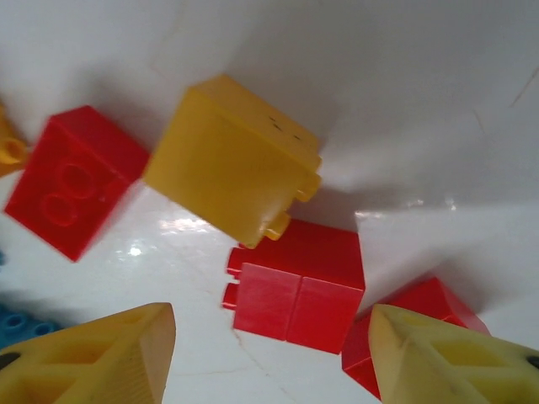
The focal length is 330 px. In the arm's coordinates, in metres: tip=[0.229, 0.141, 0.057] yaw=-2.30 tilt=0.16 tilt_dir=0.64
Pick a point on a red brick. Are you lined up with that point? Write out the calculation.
Red brick: at (295, 295)
Spot straight below the gripper: (278, 293)
Error right in the picture ≈ 0.005 m
Error up in the picture ≈ 0.000 m
Picture right, in the arm's axes = (cos(yaw), sin(yaw)) = (cos(-2.30), sin(-2.30)) = (-0.666, -0.746)
Picture up, in the arm's axes = (-sin(yaw), cos(yaw)) = (0.746, -0.666)
Move = error right · picture right + error up · picture up = 0.005 · (-0.666, -0.746) + 0.000 · (0.746, -0.666) = (-0.003, -0.004) m
Target = tip + move = (0.229, 0.141) + (-0.003, -0.004) = (0.226, 0.137) m
Distance to move = √((-0.003)² + (-0.004)²) = 0.005 m
Lined up (within 0.02 m)? 0.005 < 0.02, so yes
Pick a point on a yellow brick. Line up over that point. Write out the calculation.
Yellow brick: at (232, 181)
Spot straight below the gripper: (278, 293)
Error right in the picture ≈ -0.013 m
Error up in the picture ≈ 0.038 m
Picture right, in the arm's axes = (cos(yaw), sin(yaw)) = (cos(-2.30), sin(-2.30)) = (-0.666, -0.746)
Picture up, in the arm's axes = (-sin(yaw), cos(yaw)) = (0.746, -0.666)
Move = error right · picture right + error up · picture up = -0.013 · (-0.666, -0.746) + 0.038 · (0.746, -0.666) = (0.037, -0.016) m
Target = tip + move = (0.229, 0.141) + (0.037, -0.016) = (0.266, 0.125) m
Distance to move = √(0.037² + (-0.016)²) = 0.040 m
Lined up before the move (within 0.02 m)? 0.040 ≥ 0.02, so no
